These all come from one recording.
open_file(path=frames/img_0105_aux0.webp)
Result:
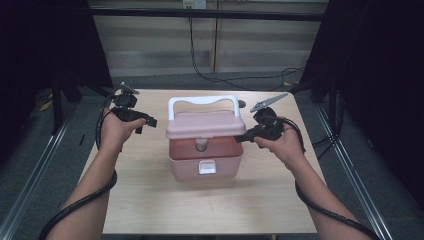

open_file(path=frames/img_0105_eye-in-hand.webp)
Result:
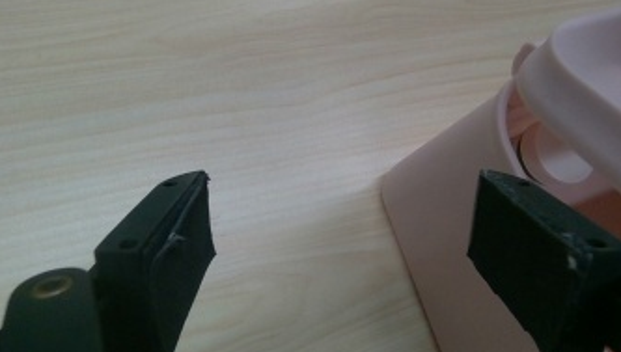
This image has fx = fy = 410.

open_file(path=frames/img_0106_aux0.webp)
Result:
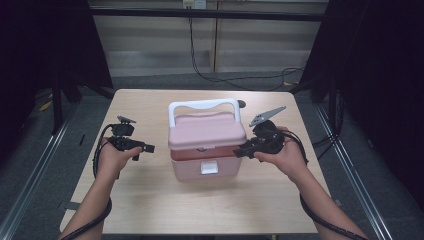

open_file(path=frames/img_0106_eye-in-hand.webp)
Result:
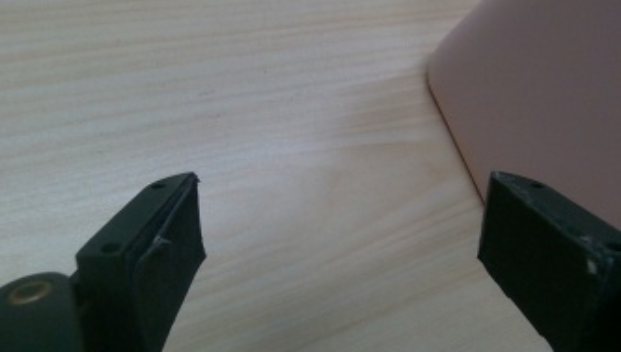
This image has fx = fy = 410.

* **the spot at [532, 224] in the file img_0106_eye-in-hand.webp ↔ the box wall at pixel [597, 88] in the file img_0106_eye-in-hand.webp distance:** 7.9 cm.
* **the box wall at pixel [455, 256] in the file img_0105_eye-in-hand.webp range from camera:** 20.6 cm.
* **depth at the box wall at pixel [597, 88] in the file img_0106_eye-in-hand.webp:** 13.2 cm.
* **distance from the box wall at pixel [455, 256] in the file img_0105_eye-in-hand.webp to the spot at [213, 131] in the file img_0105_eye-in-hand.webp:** 15.4 cm.
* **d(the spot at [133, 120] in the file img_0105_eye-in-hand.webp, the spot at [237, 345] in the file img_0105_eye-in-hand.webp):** 14.3 cm.
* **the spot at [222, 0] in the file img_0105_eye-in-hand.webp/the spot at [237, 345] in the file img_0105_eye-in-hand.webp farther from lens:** The spot at [222, 0] in the file img_0105_eye-in-hand.webp.
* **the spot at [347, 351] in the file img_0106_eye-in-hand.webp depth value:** 16.5 cm.
